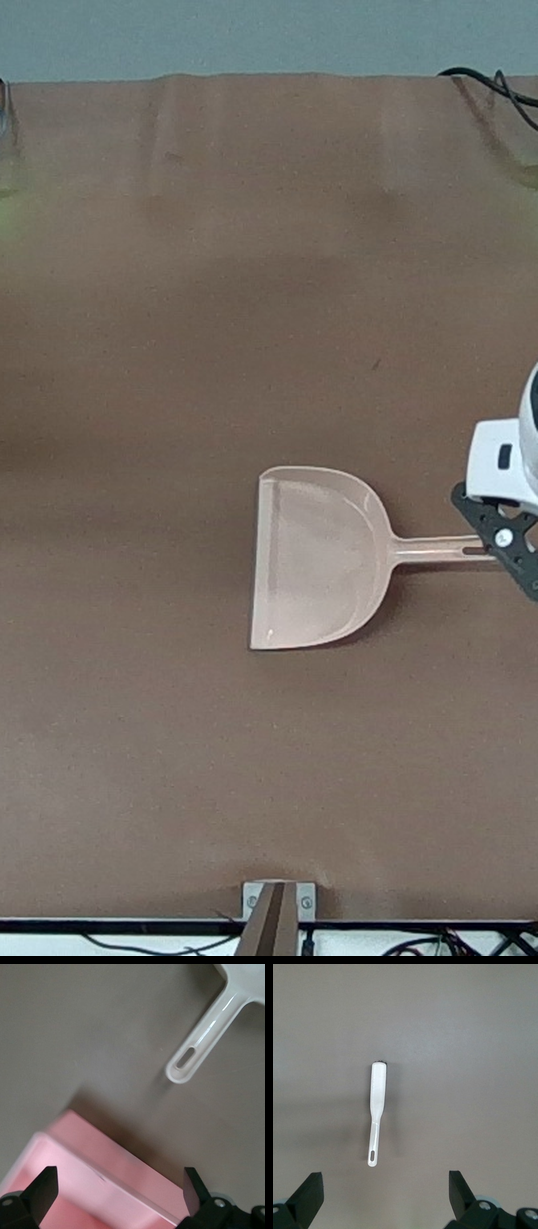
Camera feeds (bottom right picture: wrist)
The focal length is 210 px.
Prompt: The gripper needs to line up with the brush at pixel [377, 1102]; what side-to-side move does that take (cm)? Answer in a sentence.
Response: The horizontal offset in the image from the tool tip to the brush at pixel [377, 1102] is 4.7 centimeters to the left.

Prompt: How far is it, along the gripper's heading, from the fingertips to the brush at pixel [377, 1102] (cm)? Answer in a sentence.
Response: Measured along the approach axis, the fingertips are short of the brush at pixel [377, 1102] by 41.3 centimeters.

